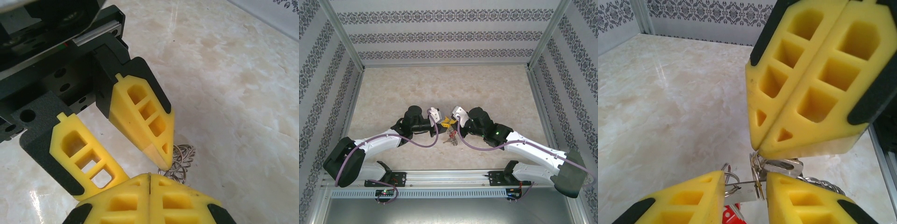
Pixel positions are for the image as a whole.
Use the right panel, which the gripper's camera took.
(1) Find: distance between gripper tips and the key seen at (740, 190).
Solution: about 1.6 cm
